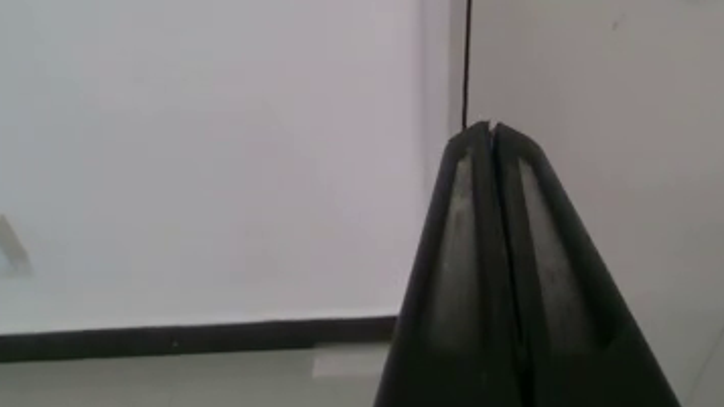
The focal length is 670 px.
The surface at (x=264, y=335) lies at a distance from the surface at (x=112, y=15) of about 437 millimeters.
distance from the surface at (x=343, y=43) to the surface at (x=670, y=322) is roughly 351 millimeters
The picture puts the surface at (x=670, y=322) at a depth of 475 millimeters.
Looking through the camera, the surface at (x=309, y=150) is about 657 millimeters away.
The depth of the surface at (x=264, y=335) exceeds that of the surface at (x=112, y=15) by 284 millimeters.
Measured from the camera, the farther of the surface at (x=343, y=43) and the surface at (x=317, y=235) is the surface at (x=317, y=235).
